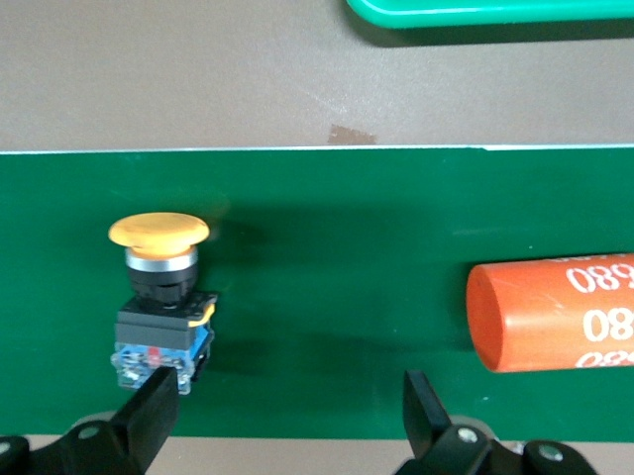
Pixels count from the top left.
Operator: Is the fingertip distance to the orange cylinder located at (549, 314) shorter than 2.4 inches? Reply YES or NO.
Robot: NO.
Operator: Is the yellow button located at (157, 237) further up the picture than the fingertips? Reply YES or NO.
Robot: YES.
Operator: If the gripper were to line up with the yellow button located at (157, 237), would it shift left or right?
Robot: From the hand's current position, the yellow button located at (157, 237) is to the left.
